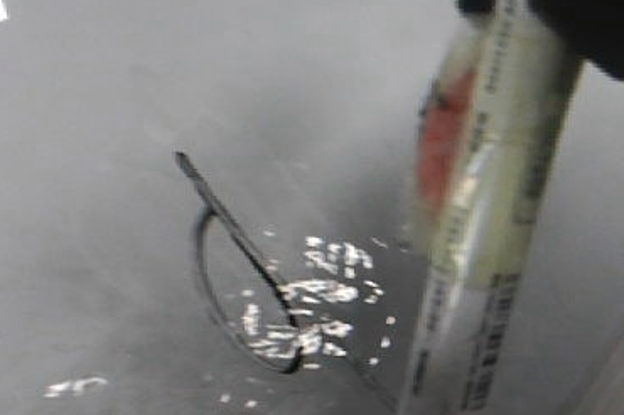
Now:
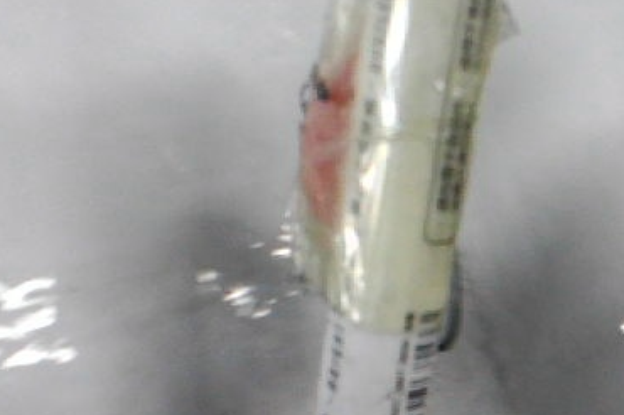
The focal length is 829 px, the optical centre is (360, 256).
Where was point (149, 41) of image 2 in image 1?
out of view
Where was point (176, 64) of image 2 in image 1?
out of view
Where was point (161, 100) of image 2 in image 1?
out of view
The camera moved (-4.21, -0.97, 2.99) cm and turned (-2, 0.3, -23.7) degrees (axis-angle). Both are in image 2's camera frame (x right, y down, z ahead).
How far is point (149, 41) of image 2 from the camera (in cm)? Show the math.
Match in image 1: out of view, so can't triangulate
Depth ≈ 14.5 cm
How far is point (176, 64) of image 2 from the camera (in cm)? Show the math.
Match in image 1: out of view, so can't triangulate
Depth ≈ 14.8 cm
